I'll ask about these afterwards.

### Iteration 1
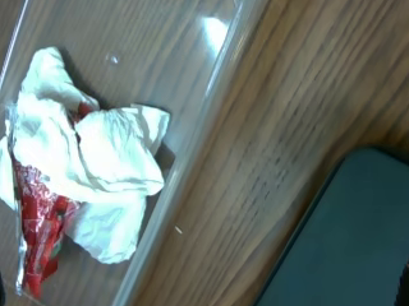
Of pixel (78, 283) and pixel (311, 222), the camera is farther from pixel (78, 283).
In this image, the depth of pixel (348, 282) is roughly 270 mm.
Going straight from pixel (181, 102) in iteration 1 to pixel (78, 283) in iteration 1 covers 167 mm.

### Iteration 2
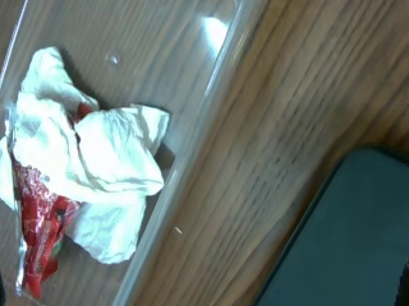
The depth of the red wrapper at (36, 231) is 283 mm.

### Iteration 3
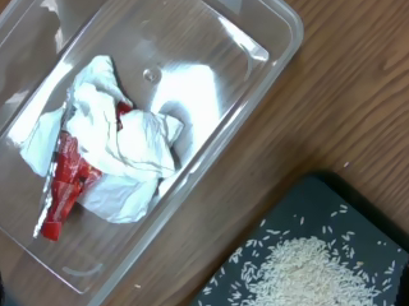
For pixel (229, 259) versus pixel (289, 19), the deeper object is pixel (229, 259).
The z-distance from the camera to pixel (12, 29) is 302 mm.

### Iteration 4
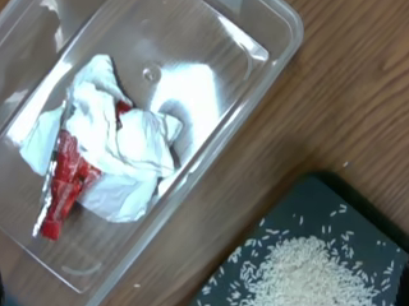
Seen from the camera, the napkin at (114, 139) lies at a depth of 355 mm.
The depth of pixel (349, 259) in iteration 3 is 378 mm.
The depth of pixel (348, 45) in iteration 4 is 374 mm.
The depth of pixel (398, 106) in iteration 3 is 374 mm.
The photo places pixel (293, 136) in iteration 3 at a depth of 381 mm.
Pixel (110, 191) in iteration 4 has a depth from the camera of 375 mm.
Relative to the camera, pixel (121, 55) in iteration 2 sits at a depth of 282 mm.
